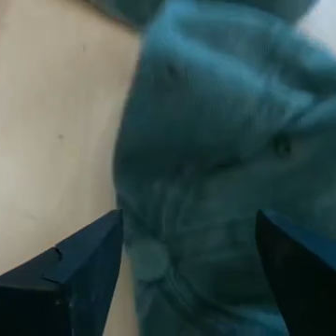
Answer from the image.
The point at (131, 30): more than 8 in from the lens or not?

no

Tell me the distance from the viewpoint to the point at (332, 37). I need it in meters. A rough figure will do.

0.21 m

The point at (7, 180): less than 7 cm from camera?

no

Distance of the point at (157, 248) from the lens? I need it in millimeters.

129 mm

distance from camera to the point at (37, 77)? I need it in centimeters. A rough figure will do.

13 cm

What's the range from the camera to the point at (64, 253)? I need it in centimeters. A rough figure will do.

7 cm

